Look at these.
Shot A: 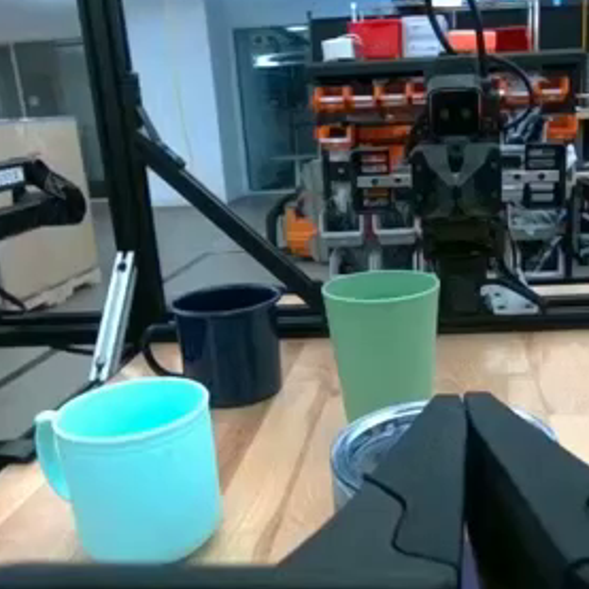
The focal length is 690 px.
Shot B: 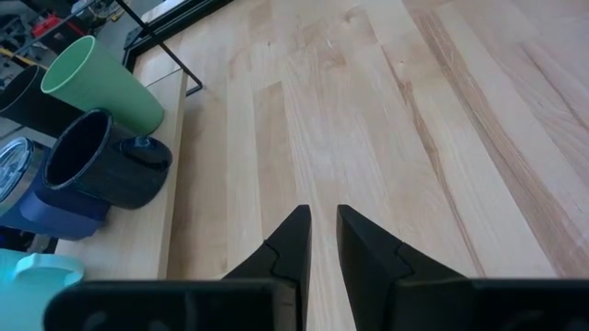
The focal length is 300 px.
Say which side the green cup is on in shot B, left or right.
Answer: left
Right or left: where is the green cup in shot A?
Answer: right
